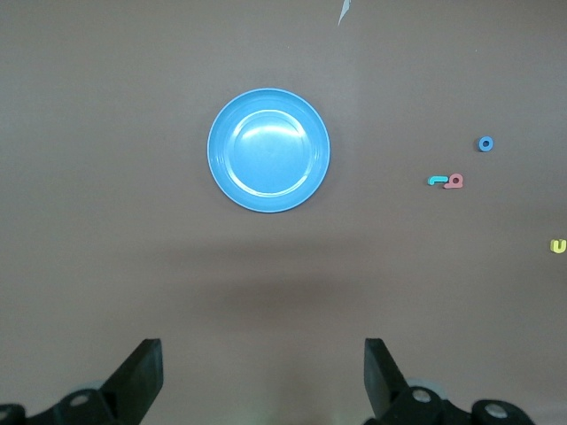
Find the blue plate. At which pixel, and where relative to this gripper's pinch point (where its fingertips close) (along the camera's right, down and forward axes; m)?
[268, 150], offset (-0.019, -0.171, 0.408)

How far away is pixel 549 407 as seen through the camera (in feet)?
2.217

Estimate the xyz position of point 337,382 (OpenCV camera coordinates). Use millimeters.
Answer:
(96, 315, 648)

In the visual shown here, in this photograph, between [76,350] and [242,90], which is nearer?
[242,90]

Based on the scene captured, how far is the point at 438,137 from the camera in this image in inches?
22.98

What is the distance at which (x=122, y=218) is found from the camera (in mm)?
584

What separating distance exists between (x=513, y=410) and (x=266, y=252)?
519mm

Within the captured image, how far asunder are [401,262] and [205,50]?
0.490 metres

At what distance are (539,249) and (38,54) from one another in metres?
0.917

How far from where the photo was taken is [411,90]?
0.569 metres

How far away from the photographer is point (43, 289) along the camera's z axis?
0.598 m

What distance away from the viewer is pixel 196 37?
54.3cm

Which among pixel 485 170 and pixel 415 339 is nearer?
pixel 485 170

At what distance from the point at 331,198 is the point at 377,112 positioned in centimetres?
16.3

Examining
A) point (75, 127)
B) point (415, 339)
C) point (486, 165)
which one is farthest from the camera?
point (415, 339)

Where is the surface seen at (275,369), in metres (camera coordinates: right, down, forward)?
(-0.019, 0.287, 0.639)

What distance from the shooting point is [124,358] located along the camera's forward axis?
0.624 metres

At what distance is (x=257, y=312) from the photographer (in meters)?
0.620
